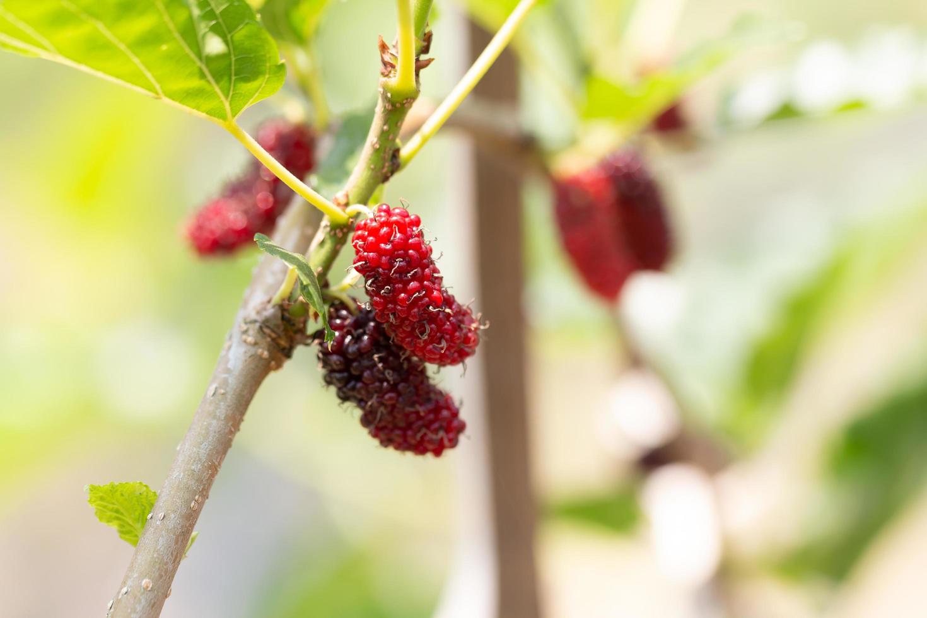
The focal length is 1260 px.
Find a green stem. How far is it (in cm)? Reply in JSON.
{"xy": [286, 175], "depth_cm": 18.1}
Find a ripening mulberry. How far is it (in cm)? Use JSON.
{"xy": [410, 289], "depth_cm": 18.6}
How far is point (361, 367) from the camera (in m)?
0.196
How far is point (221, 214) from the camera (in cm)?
26.9
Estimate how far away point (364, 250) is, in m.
0.186
